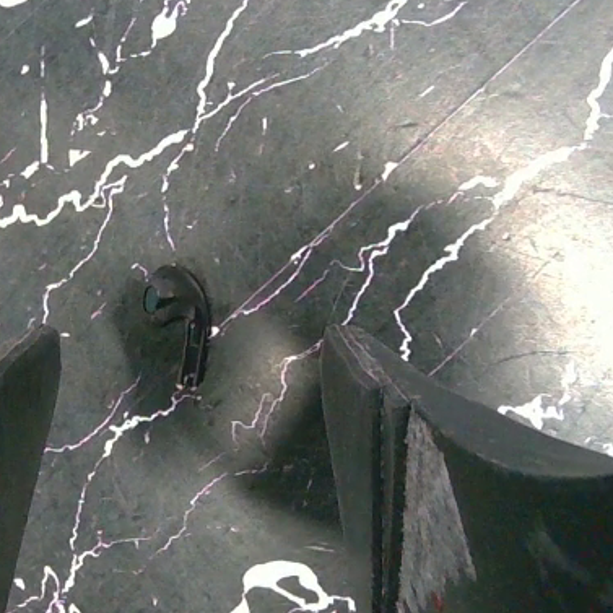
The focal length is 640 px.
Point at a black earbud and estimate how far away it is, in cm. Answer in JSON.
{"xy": [174, 295], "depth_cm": 15.7}
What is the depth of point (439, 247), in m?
0.148
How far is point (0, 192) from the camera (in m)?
0.184
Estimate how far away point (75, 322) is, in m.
0.179
